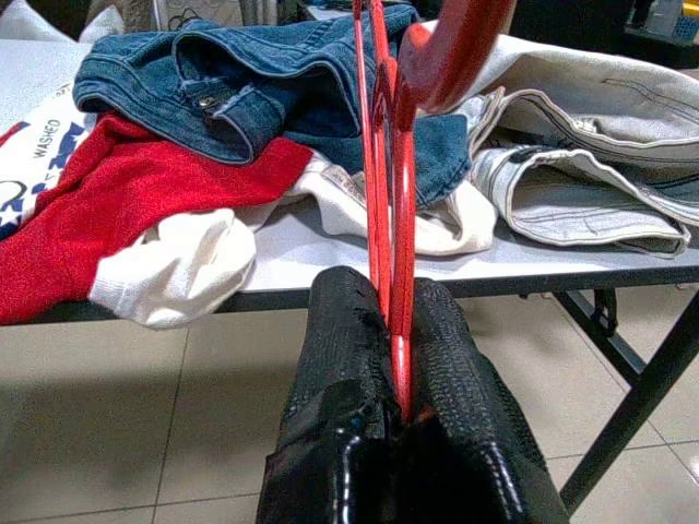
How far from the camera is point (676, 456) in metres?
0.930

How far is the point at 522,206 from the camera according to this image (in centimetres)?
32.8

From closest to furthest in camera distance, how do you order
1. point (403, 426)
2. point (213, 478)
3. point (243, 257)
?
1. point (403, 426)
2. point (243, 257)
3. point (213, 478)

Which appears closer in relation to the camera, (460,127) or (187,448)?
(460,127)

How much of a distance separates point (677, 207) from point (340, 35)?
26.8 cm

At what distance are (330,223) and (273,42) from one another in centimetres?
13.7

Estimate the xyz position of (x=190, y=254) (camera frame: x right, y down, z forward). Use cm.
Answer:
(-7.3, -0.3, 20.4)

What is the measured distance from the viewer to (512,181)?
0.968ft

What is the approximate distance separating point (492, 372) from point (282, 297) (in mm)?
203

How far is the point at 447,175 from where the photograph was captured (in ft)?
0.987

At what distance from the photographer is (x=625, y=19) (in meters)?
0.920

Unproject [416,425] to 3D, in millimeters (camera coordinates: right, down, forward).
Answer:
(9, 23, 61)

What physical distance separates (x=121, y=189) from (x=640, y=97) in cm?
39.7

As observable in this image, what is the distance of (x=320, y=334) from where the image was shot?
0.068 metres

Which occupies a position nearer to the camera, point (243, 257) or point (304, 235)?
point (243, 257)

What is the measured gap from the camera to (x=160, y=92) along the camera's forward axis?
1.024ft

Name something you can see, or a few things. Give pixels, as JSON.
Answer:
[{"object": "red bars", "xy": [384, 218]}]

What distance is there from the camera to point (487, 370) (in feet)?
0.209
